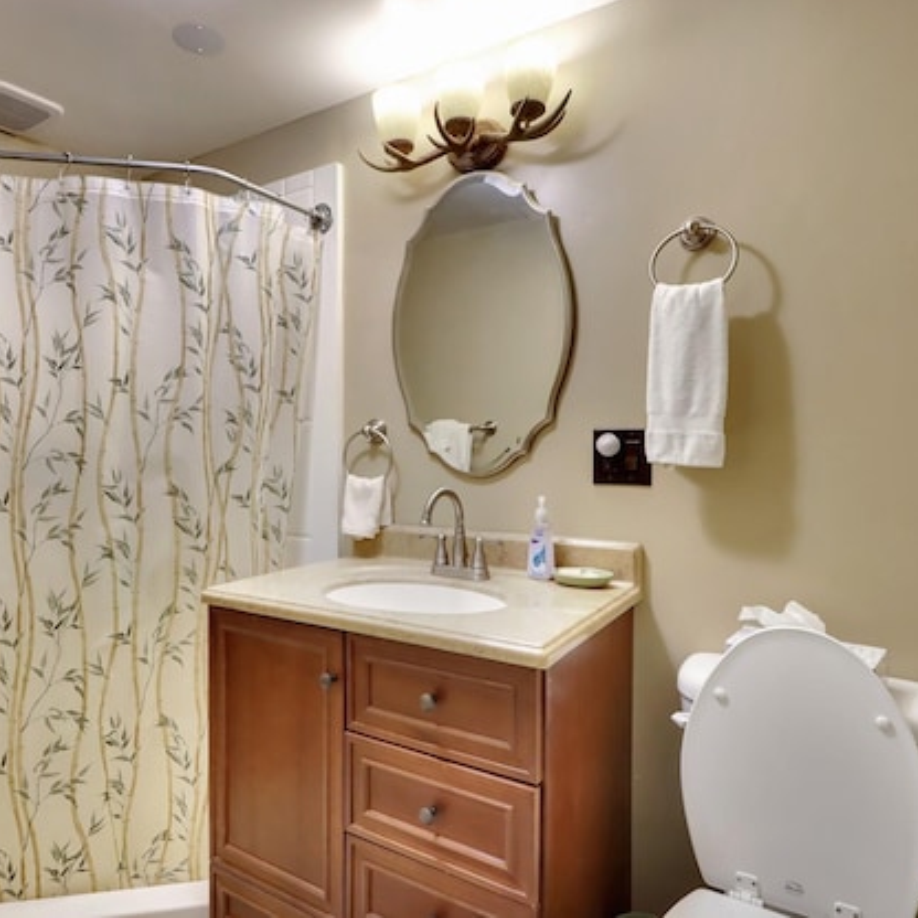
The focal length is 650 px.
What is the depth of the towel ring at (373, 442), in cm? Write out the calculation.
Endpoints: (385, 421), (385, 474)
Actual size ≈ 15.6 cm
Size in pixels = 474 - 421 = 53 px
Depth = focal length × actual size / size in pixels = 650 × 15.6 / 53 = 191.3 cm
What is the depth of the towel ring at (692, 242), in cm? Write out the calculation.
Endpoints: (649, 257), (740, 257)
Actual size ≈ 19.7 cm
Size in pixels = 740 - 649 = 91 px
Depth = focal length × actual size / size in pixels = 650 × 19.7 / 91 = 140.7 cm
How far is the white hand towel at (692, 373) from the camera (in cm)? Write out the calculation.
Endpoints: (689, 283), (686, 467)
Actual size ≈ 38.0 cm
Size in pixels = √((689 - 686)² + (467 - 283)²) = 184 px
Depth = focal length × actual size / size in pixels = 650 × 38.0 / 184 = 134.2 cm
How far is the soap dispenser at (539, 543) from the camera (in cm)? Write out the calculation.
Endpoints: (541, 495), (541, 580)
Actual size ≈ 20.2 cm
Size in pixels = 580 - 495 = 85 px
Depth = focal length × actual size / size in pixels = 650 × 20.2 / 85 = 154.5 cm
